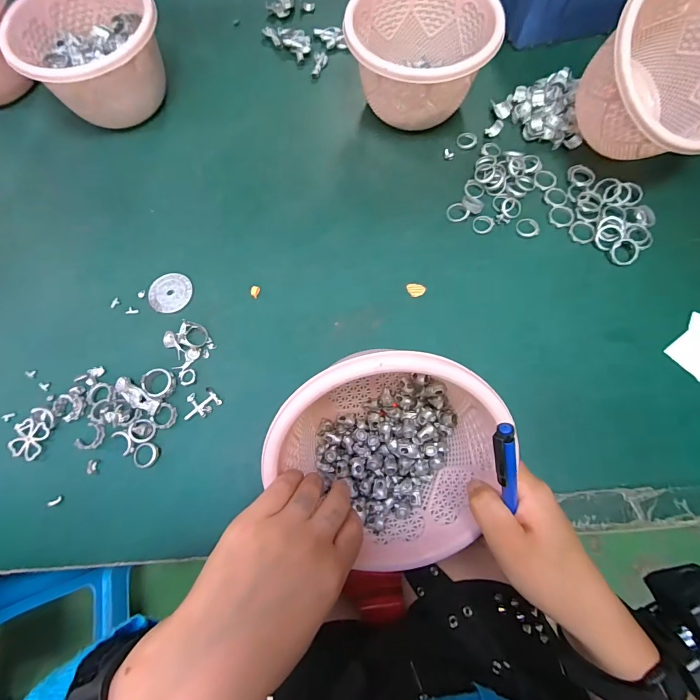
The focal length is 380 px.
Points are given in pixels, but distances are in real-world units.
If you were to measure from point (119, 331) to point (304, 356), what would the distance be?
18.2 centimetres

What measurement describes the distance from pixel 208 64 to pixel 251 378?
16.04 inches

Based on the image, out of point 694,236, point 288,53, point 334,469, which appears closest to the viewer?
point 334,469

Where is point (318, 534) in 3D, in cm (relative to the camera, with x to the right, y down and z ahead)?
(-1.7, 9.8, 20.2)

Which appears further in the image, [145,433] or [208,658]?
[145,433]

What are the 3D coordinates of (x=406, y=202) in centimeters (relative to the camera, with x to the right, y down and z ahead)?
(5.9, -15.4, 39.8)

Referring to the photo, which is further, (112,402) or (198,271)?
(198,271)

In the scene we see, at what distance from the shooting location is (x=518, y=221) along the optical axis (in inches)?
15.19

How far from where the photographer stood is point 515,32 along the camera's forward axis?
1.462ft

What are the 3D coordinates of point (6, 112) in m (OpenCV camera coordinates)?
(-0.419, -0.289, 0.463)

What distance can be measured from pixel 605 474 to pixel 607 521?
1.50 inches

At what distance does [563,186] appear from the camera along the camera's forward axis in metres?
0.395

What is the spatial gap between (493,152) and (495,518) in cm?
37.3

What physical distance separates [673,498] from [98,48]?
0.678m

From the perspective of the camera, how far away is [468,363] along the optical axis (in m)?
0.352

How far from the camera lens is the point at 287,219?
39.8 cm

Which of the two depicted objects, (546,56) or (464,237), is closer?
(464,237)

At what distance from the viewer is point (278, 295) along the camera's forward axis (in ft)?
1.222

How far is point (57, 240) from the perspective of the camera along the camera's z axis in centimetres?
40.2

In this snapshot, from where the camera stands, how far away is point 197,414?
1.106 feet

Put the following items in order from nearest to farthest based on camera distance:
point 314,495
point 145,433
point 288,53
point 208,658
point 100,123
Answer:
1. point 208,658
2. point 314,495
3. point 145,433
4. point 100,123
5. point 288,53

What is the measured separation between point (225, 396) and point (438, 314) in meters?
0.213

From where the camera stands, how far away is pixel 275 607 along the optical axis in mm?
174
